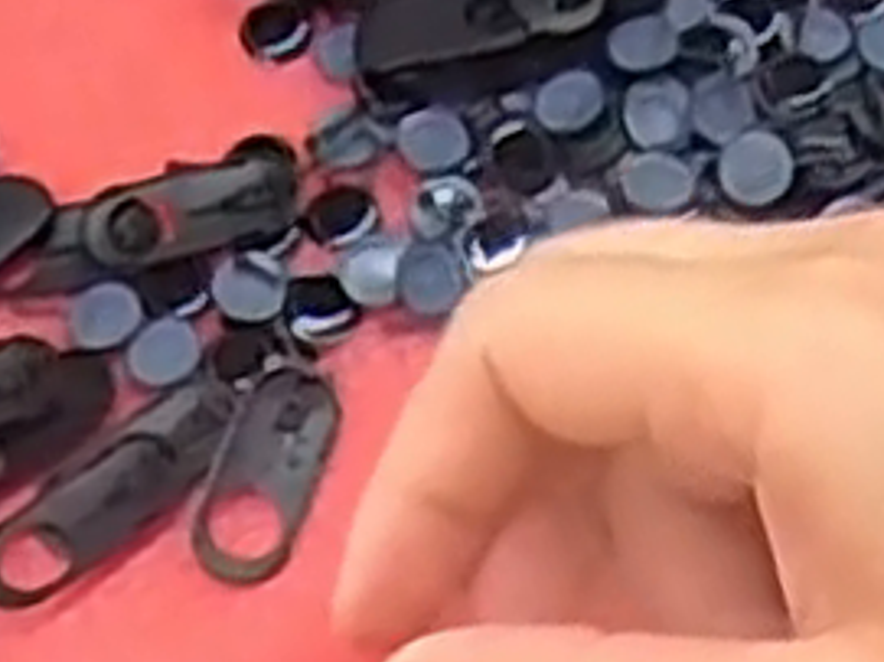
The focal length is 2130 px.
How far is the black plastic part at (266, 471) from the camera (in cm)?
29.6
